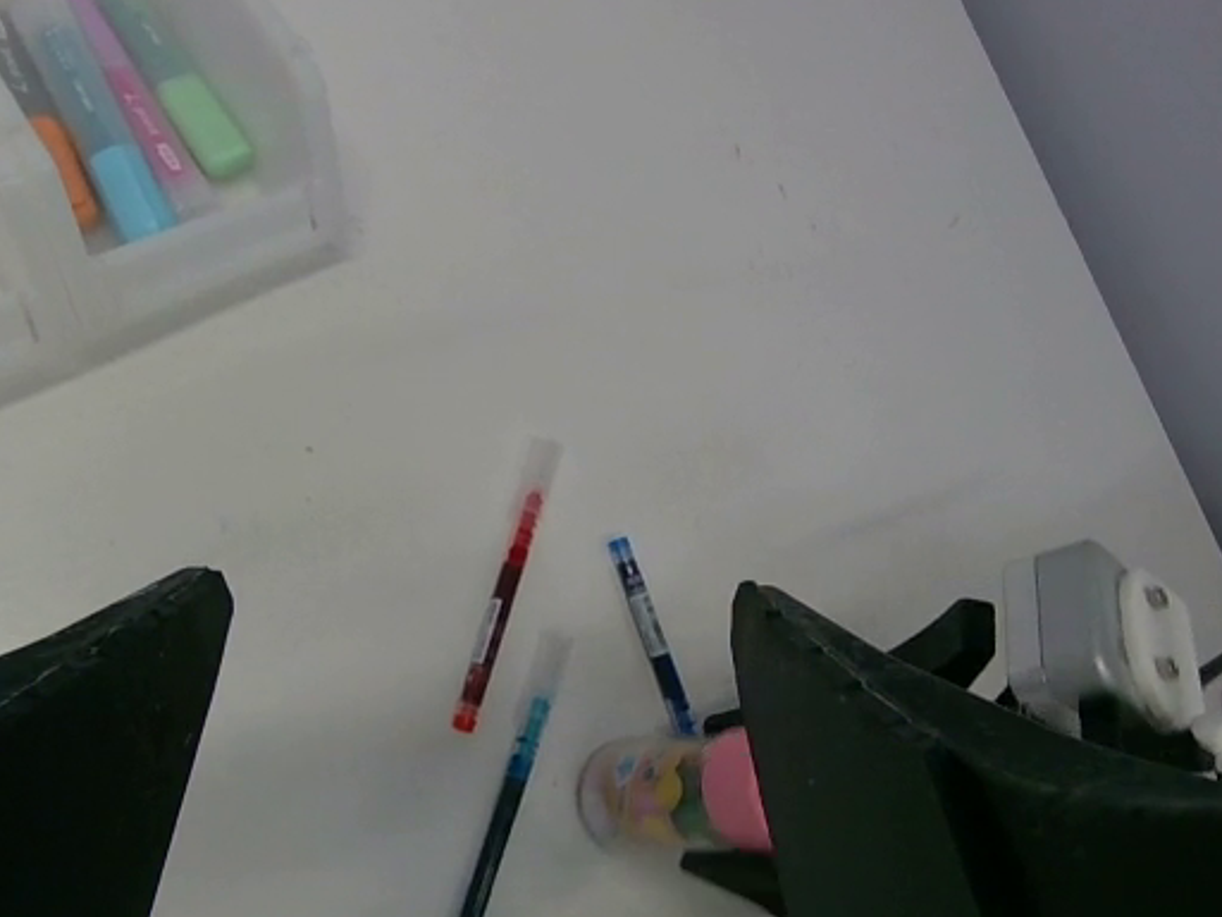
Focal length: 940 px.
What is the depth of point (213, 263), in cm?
37.2
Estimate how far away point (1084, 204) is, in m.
0.714
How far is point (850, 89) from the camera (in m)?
0.625
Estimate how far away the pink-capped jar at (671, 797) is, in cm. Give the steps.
True span ≈ 4.2 cm
Opposite edges: (665, 737), (677, 851)
Span in the image = √((677 − 665)² + (851 − 737)²) = 115 px
Distance from the camera = focal length × true span ÷ span in the image = 940 × 4.2 ÷ 115 = 34.3 cm
